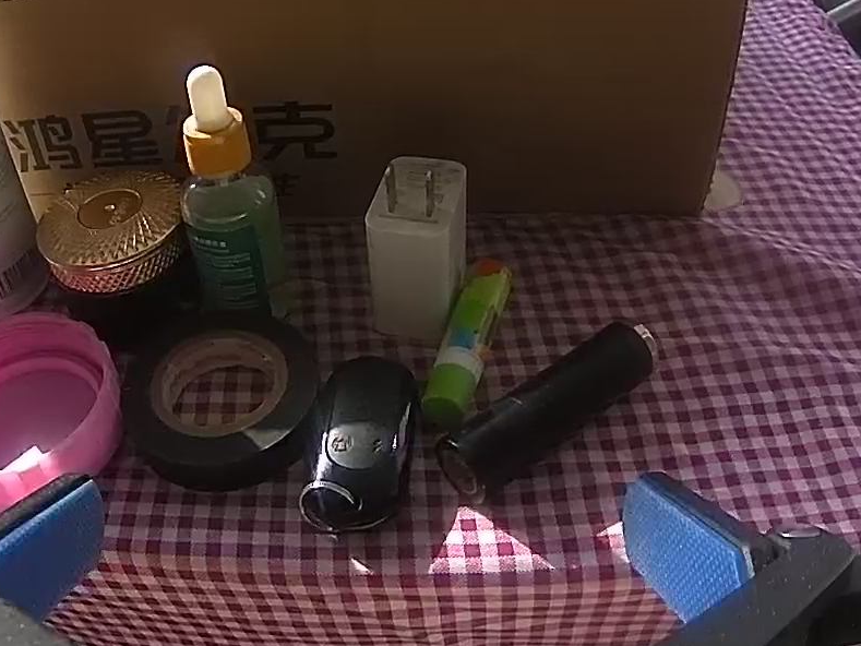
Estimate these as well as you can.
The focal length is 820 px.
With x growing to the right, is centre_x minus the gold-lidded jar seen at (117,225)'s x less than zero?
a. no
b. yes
a.
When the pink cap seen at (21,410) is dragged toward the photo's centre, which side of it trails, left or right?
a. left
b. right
a.
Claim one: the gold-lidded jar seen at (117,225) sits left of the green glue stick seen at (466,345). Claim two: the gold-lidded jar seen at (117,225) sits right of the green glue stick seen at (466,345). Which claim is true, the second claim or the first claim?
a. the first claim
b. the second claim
a.
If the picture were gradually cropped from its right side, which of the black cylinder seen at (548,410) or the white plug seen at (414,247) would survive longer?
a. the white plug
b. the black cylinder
a.
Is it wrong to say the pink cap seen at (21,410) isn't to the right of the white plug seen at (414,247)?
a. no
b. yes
a.
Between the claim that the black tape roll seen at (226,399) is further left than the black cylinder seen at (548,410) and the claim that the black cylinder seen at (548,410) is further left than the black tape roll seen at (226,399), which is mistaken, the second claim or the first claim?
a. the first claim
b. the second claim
b.
